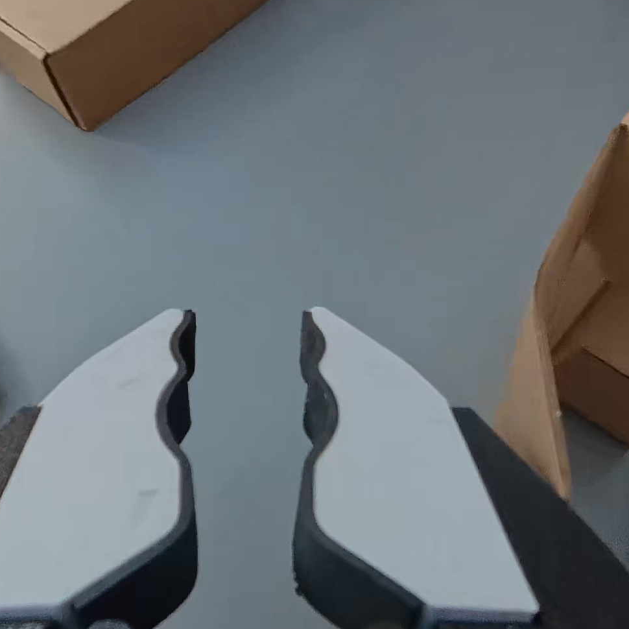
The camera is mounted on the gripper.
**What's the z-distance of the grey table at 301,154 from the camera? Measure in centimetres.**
26.1 cm

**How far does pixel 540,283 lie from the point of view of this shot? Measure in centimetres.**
13.0 cm

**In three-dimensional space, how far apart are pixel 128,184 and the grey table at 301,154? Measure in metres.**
0.086 m

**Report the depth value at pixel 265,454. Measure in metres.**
0.189 m

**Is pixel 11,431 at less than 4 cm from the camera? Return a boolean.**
false

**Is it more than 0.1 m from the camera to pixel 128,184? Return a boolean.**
true

